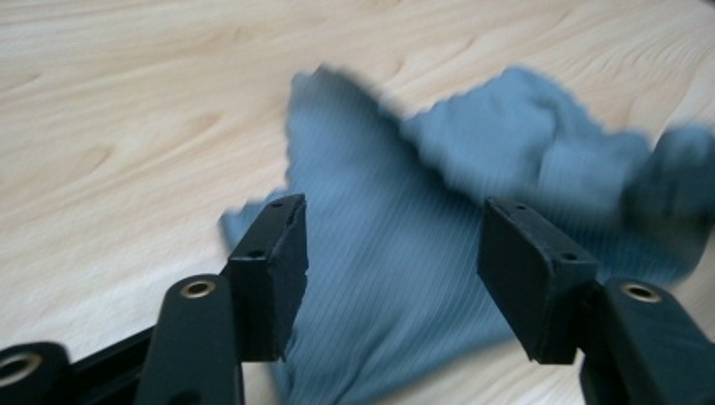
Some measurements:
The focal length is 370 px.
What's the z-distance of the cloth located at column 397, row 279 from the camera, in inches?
That's 5.8 in.

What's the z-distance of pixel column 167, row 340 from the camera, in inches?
That's 2.2 in.

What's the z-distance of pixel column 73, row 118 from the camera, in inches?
That's 6.7 in.

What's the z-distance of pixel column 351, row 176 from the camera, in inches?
That's 6.9 in.

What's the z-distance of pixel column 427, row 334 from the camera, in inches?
That's 5.4 in.

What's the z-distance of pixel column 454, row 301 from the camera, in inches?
That's 5.7 in.

